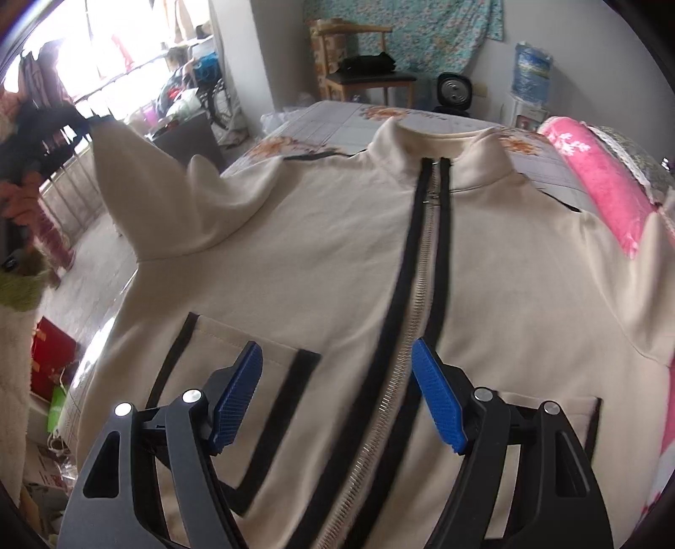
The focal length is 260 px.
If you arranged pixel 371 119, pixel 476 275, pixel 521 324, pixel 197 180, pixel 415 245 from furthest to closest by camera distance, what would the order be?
1. pixel 371 119
2. pixel 197 180
3. pixel 415 245
4. pixel 476 275
5. pixel 521 324

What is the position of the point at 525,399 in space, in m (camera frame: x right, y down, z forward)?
(0.131, 0.082, 0.129)

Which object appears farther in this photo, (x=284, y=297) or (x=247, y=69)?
(x=247, y=69)

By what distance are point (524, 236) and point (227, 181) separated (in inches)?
13.94

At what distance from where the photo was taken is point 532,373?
13.8 centimetres

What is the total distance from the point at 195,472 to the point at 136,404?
190mm

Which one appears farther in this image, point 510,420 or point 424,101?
point 424,101

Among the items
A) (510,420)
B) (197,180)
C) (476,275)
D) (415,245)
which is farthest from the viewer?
(197,180)

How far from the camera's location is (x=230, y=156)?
1.461 m

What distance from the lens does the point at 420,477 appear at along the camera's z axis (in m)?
0.113

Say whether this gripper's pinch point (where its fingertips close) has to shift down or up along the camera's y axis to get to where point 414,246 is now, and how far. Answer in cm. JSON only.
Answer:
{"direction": "up", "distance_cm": 6.5}

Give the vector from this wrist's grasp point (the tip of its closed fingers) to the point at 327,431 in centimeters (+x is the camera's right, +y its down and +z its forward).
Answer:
(-0.5, 5.4, 0.7)

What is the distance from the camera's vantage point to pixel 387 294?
0.195m

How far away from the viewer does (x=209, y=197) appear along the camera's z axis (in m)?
0.258

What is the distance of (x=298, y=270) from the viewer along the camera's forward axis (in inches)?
8.57

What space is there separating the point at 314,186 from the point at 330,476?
28.5 centimetres

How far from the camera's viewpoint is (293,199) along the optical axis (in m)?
0.280

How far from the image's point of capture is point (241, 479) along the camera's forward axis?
0.402 ft

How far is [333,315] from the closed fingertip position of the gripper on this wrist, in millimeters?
62

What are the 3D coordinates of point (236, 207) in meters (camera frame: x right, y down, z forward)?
(-0.106, -0.077, 0.259)

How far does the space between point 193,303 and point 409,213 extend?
0.223 m

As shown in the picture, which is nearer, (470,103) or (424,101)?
(470,103)

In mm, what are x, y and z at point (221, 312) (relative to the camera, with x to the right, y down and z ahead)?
(-94, 27, 200)

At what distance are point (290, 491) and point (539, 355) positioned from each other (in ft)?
0.637

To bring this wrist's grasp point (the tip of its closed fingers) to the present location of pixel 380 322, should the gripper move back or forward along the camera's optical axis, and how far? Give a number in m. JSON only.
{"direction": "forward", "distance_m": 0.052}

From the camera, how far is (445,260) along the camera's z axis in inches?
8.24

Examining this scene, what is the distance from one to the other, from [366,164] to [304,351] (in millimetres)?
239
